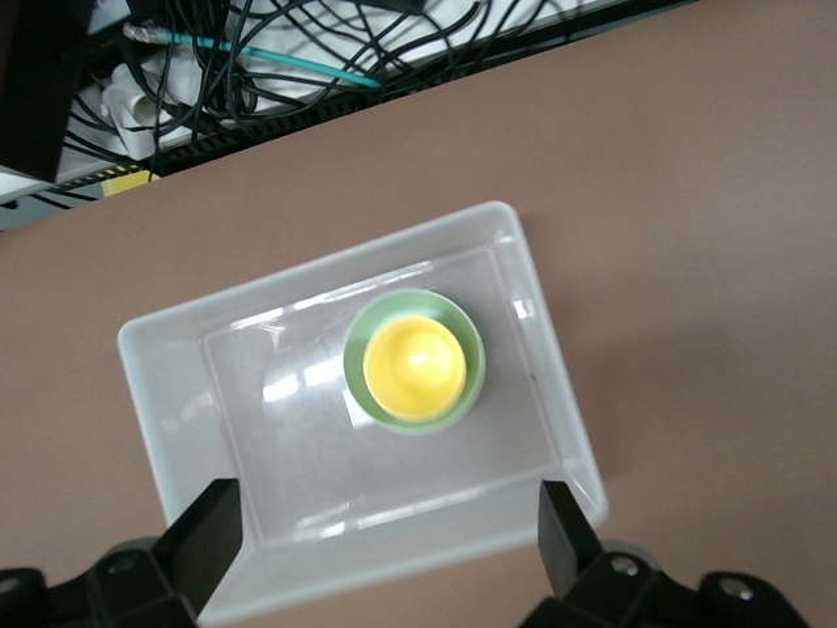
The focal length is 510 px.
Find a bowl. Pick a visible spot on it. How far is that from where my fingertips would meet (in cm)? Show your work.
Where the fingertips would meet: pixel (390, 511), depth ≈ 16.4 cm
Bowl: pixel (412, 305), depth ≈ 44.3 cm
Ahead = object depth - fingertip depth = 44.3 - 16.4 = 27.9 cm
Right of the fingertips ≈ 0.2 cm
Down from the fingertips ≈ -7.5 cm
Distance = sqrt(ahead^2 + right^2 + down^2) = sqrt(27.9^2 + 0.2^2 + (-7.5)^2) = 28.9 cm
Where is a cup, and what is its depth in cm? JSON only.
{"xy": [415, 369], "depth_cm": 39.5}
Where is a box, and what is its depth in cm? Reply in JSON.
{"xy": [171, 432], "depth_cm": 43.1}
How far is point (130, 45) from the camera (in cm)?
49.7
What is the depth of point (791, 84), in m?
0.445
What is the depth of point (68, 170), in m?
0.525
